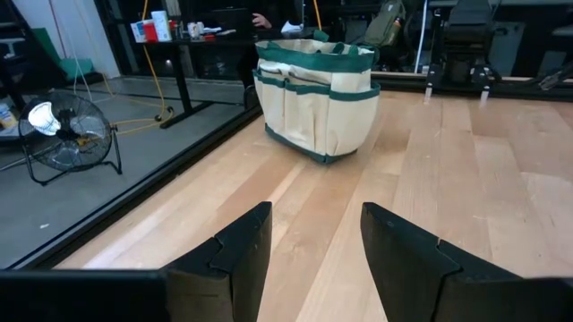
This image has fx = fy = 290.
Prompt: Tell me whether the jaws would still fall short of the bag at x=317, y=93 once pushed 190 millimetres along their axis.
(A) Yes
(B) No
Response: (A)

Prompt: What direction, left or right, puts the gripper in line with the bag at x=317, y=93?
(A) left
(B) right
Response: (B)

